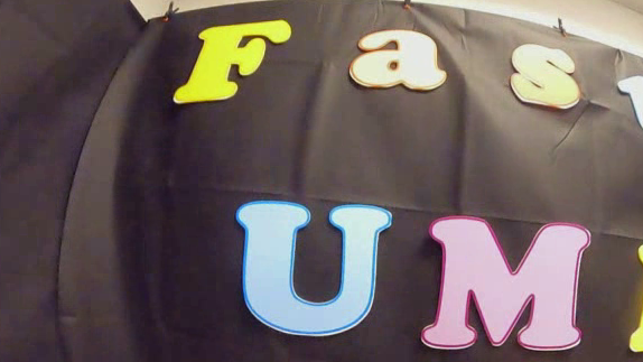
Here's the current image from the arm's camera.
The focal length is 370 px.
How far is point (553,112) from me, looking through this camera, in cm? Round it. About 76 centimeters.
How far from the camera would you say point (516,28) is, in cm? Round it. About 87 centimeters.
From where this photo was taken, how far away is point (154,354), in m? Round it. About 0.73 meters.
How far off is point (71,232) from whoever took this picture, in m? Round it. About 0.73 meters.
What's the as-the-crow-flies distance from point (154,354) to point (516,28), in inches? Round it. About 56 inches.
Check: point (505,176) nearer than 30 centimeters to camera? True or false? False.
